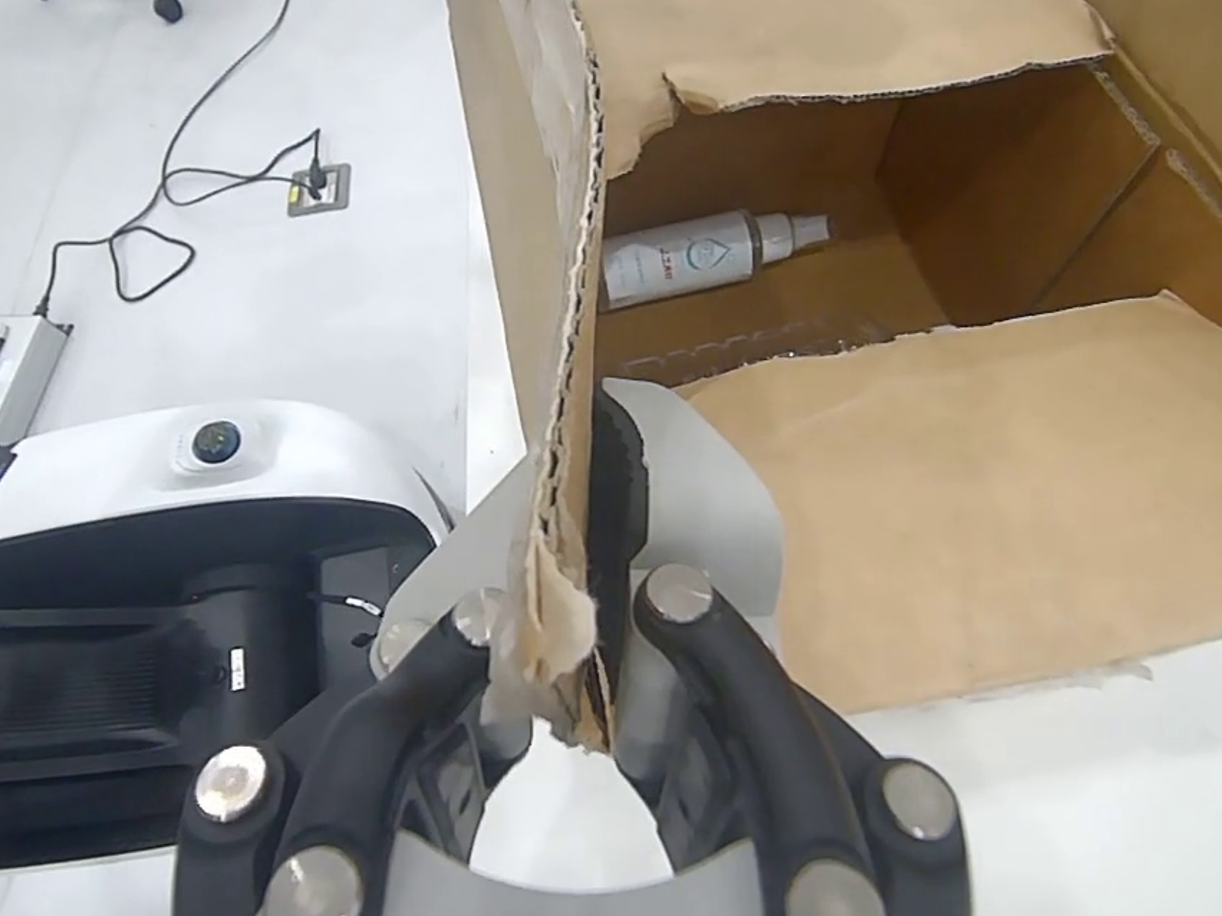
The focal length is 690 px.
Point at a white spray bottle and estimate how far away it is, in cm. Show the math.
Location: (701, 251)
Edges: (708, 218), (723, 286)
Size in pixels = √((723 - 708)² + (286 - 218)²) = 70 px
True size ≈ 3.8 cm
Distance from the camera = focal length × true size / size in pixels = 690 × 3.8 / 70 = 37.5 cm
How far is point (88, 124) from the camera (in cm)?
143.8
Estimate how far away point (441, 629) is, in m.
0.086
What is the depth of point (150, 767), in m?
0.662
